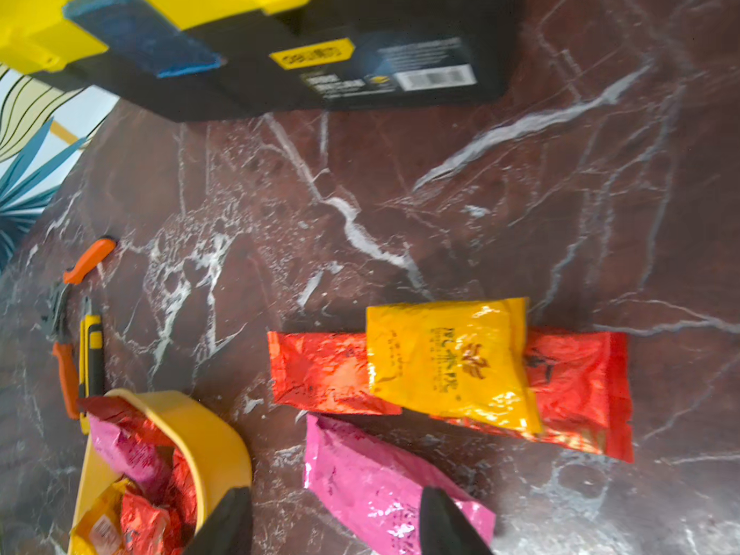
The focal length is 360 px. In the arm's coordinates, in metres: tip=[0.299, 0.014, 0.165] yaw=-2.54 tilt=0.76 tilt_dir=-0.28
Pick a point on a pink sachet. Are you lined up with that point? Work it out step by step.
Pink sachet: at (365, 477)
Spot straight below the gripper: (443, 425)
Gap right in the image ≈ -0.052 m
Gap up in the image ≈ -0.038 m
Image right, in the arm's axes = (cos(yaw), sin(yaw)) = (cos(-2.54), sin(-2.54)) = (-0.824, -0.566)
Image up, in the arm's axes = (-sin(yaw), cos(yaw)) = (0.566, -0.824)
Move = gap right · image right + gap up · image up = -0.052 · (-0.824, -0.566) + (-0.038) · (0.566, -0.824) = (0.021, 0.061) m
Goal = tip + move = (0.299, 0.014) + (0.021, 0.061) = (0.320, 0.075) m
Distance to move = √(0.021² + 0.061²) = 0.065 m
Lined up (within 0.02 m)? 0.065 ≥ 0.02, so no
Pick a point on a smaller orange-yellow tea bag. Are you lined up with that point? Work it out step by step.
Smaller orange-yellow tea bag: at (444, 350)
Spot straight below the gripper: (443, 425)
Gap right in the image ≈ 0.004 m
Gap up in the image ≈ 0.035 m
Image right, in the arm's axes = (cos(yaw), sin(yaw)) = (cos(-2.54), sin(-2.54)) = (-0.824, -0.566)
Image up, in the arm's axes = (-sin(yaw), cos(yaw)) = (0.566, -0.824)
Move = gap right · image right + gap up · image up = 0.004 · (-0.824, -0.566) + 0.035 · (0.566, -0.824) = (0.017, -0.031) m
Goal = tip + move = (0.299, 0.014) + (0.017, -0.031) = (0.316, -0.017) m
Distance to move = √(0.017² + (-0.031)²) = 0.035 m
Lined up (within 0.02 m)? 0.035 ≥ 0.02, so no
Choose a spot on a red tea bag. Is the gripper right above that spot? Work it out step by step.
Red tea bag: at (318, 364)
Spot straight below the gripper: (443, 425)
Gap right in the image ≈ -0.093 m
Gap up in the image ≈ 0.024 m
Image right, in the arm's axes = (cos(yaw), sin(yaw)) = (cos(-2.54), sin(-2.54)) = (-0.824, -0.566)
Image up, in the arm's axes = (-sin(yaw), cos(yaw)) = (0.566, -0.824)
Move = gap right · image right + gap up · image up = -0.093 · (-0.824, -0.566) + 0.024 · (0.566, -0.824) = (0.090, 0.033) m
Goal = tip + move = (0.299, 0.014) + (0.090, 0.033) = (0.389, 0.047) m
Distance to move = √(0.090² + 0.033²) = 0.096 m
Lined up (within 0.02 m)? 0.096 ≥ 0.02, so no
